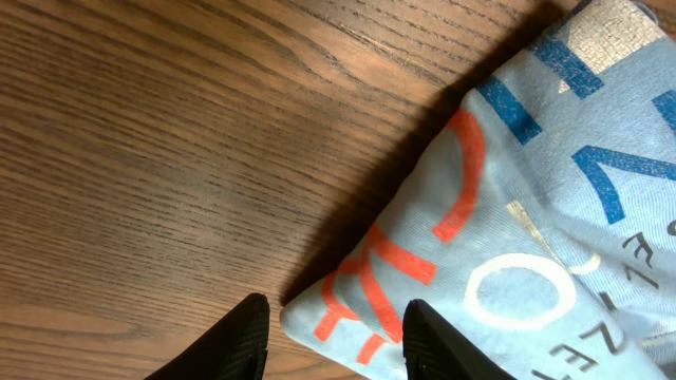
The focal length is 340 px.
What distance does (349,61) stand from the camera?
0.125 metres

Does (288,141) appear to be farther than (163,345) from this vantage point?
No

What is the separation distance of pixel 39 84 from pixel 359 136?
11.4 cm

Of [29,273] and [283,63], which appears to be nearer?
[283,63]

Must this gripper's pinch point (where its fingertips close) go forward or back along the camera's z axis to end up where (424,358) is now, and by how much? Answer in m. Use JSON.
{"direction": "back", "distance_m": 0.019}

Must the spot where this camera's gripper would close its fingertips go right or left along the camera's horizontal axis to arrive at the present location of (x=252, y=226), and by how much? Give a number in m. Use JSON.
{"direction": "left", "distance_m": 0.037}

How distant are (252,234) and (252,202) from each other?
0.016 m

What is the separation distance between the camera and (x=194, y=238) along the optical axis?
15.0cm

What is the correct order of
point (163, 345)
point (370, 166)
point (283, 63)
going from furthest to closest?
point (163, 345) > point (370, 166) > point (283, 63)

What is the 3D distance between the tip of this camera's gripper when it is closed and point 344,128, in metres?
0.071

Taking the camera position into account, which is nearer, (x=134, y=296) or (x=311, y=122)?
(x=311, y=122)

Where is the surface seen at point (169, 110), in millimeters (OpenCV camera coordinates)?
(-62, -29, 125)

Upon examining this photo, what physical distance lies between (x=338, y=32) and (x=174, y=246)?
112mm

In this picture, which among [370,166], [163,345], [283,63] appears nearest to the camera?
[283,63]

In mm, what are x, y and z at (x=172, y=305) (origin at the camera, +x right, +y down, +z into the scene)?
(-81, 56, 165)

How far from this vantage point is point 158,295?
0.161 metres

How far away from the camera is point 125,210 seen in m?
0.140

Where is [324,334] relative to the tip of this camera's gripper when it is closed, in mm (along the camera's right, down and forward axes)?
(-5, 28, 53)

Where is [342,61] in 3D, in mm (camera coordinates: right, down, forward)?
(1, -47, 125)

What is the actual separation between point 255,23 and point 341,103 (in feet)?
0.134

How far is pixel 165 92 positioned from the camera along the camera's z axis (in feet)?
0.400

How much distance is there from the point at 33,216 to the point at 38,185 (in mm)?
15

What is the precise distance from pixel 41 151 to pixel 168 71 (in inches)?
2.28

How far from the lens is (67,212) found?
0.452 ft

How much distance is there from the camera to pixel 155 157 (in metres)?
0.132

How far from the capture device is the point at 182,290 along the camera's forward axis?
0.162m

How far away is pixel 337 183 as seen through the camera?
0.146m
